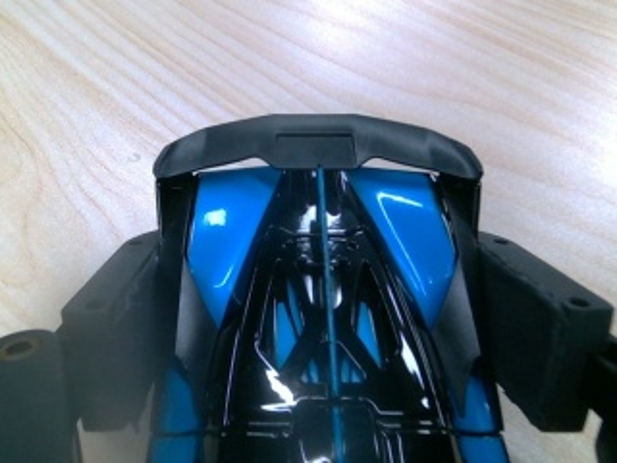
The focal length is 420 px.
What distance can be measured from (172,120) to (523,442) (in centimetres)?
13.0

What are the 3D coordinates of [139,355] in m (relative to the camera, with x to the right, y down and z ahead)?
(-0.030, 0.022, 0.071)

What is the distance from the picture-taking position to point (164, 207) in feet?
0.25

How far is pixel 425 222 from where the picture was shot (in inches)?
3.00

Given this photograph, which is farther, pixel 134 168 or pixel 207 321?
pixel 134 168

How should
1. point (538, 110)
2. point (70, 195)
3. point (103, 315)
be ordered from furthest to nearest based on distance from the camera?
point (538, 110)
point (70, 195)
point (103, 315)

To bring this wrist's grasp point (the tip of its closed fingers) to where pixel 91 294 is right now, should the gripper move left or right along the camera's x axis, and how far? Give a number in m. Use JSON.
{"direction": "left", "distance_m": 0.035}

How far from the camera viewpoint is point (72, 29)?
0.15m

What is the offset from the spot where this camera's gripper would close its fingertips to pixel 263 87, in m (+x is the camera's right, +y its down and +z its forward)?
(-0.016, -0.056, 0.032)

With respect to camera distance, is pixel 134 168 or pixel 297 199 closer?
pixel 297 199

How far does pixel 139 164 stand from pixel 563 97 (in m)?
0.14

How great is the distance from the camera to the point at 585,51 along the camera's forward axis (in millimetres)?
162

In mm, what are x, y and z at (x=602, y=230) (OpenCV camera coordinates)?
(82, 0, 124)

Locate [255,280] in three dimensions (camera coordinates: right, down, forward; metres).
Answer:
(-0.009, 0.008, 0.070)

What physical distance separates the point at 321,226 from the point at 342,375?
0.03 metres

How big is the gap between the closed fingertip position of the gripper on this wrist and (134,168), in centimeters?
6.1

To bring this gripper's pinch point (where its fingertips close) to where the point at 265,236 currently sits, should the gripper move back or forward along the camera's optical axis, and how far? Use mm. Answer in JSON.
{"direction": "back", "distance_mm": 40}

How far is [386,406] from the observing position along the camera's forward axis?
0.207ft

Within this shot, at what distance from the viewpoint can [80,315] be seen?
61 mm

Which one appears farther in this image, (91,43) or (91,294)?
(91,43)

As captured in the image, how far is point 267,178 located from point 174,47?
0.347 ft

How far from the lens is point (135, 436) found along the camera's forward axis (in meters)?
0.08

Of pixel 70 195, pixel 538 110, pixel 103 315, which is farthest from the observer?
pixel 538 110

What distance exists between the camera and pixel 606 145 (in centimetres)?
14.0

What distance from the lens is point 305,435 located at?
6.0 cm

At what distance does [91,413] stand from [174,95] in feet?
0.36

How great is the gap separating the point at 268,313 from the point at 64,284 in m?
0.07
